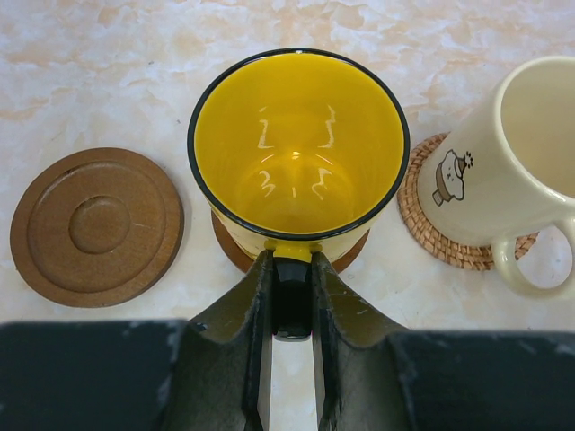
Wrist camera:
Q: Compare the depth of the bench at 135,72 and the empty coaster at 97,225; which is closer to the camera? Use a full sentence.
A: Of the bench at 135,72 and the empty coaster at 97,225, the lower depth value goes to the empty coaster.
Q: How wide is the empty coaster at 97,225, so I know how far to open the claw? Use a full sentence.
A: The physical width of the empty coaster at 97,225 comes out to 110 mm.
